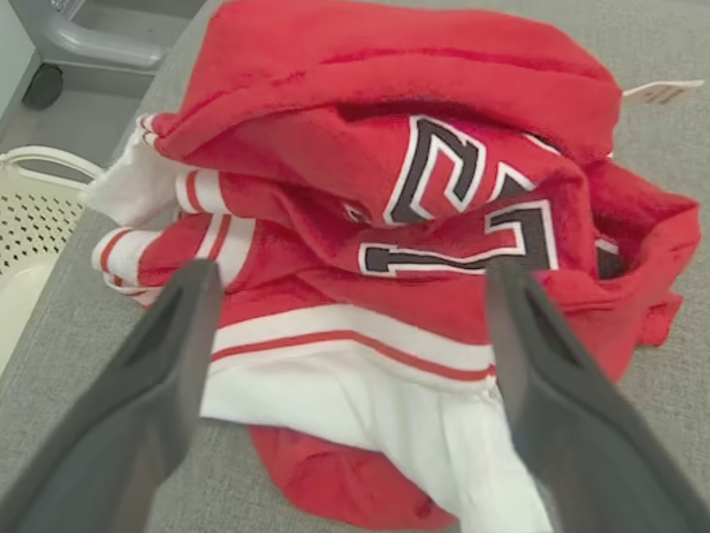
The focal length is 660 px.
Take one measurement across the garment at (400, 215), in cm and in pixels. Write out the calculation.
Real size ≈ 15.4 cm
Opposite edges: (294, 429), (500, 14)
Apparent size = √((500 - 294)² + (429 - 14)²) = 463 px
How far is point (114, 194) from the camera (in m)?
0.251
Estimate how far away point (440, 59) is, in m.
0.179
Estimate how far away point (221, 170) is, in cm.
21.8
